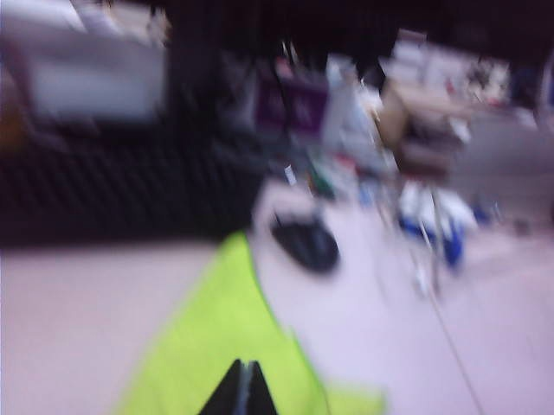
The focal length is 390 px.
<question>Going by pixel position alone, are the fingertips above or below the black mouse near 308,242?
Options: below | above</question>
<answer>below</answer>
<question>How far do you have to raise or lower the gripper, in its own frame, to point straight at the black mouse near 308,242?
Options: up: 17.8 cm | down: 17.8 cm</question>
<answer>down: 17.8 cm</answer>
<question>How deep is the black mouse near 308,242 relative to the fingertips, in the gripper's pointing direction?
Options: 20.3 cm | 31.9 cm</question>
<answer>31.9 cm</answer>
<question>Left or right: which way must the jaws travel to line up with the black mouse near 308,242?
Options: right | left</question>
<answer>right</answer>
